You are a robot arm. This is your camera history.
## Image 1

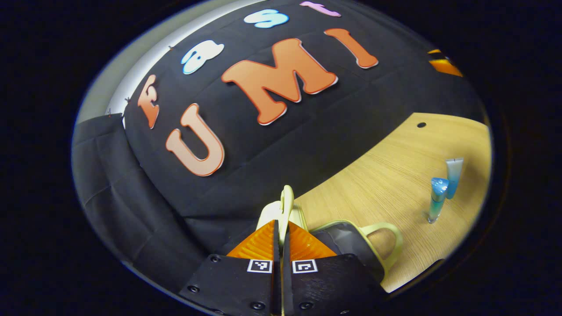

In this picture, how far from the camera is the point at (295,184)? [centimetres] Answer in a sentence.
From the lens, the point at (295,184) is about 67.3cm away.
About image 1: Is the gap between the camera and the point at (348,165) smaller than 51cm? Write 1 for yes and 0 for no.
0
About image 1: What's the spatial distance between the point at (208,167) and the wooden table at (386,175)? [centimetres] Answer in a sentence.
The point at (208,167) and the wooden table at (386,175) are 75.8cm apart.
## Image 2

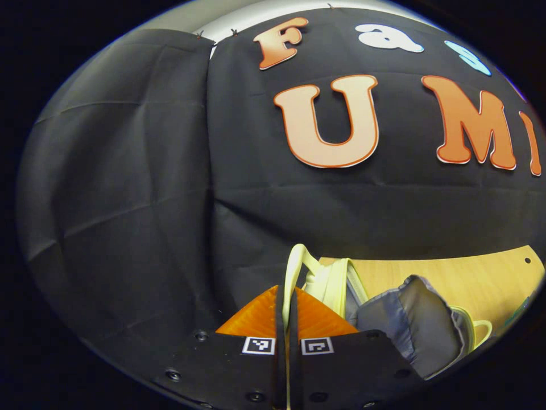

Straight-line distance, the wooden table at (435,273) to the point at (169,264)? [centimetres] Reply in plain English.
Straight-line distance, the wooden table at (435,273) to the point at (169,264): 95.2cm.
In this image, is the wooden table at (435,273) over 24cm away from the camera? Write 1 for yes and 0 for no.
1
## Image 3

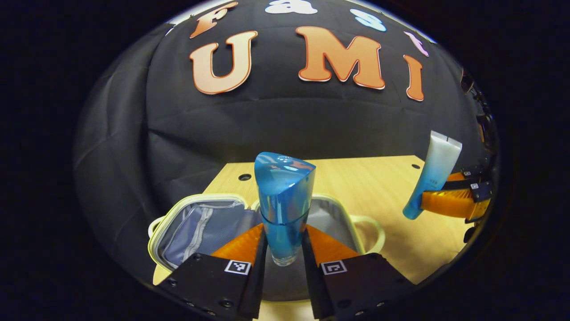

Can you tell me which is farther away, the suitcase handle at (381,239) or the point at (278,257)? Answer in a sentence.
Depth comparison of the suitcase handle at (381,239) and the point at (278,257): the farther is the suitcase handle at (381,239).
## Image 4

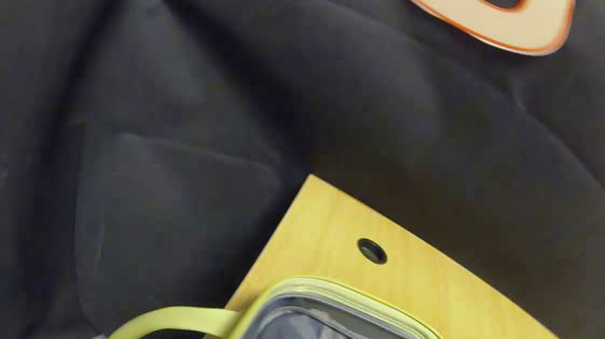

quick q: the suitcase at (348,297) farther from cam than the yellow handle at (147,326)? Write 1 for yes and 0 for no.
1
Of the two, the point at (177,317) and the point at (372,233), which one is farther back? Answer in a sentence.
Of the point at (177,317) and the point at (372,233), the one with the larger depth is the point at (372,233).
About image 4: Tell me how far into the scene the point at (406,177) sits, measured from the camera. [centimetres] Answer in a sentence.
From where the picture was taken, the point at (406,177) is about 60.1cm away.
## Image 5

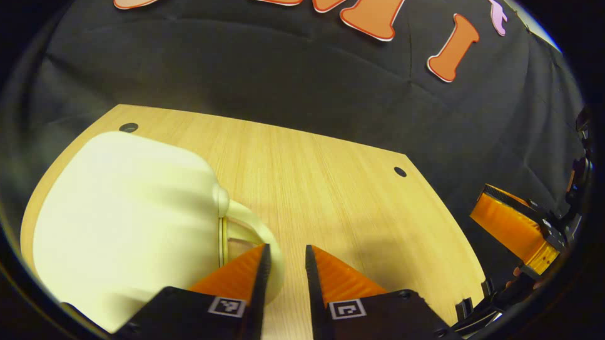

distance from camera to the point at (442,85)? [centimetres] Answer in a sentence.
Looking through the camera, the point at (442,85) is about 49.3cm away.
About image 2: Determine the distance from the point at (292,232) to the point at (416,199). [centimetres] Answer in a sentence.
Measured in 3D, the distance from the point at (292,232) to the point at (416,199) is 46.7cm.
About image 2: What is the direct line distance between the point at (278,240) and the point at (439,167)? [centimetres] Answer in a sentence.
Measured in 3D, the distance from the point at (278,240) to the point at (439,167) is 67.3cm.
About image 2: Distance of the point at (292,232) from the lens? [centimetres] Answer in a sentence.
The distance between the lens and the point at (292,232) is 68.9cm.
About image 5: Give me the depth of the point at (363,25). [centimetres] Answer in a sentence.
The range from the camera to the point at (363,25) is 38.1cm.
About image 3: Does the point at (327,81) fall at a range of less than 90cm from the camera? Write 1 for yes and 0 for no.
1
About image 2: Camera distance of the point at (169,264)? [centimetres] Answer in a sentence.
The point at (169,264) sits 55.2cm from the camera.
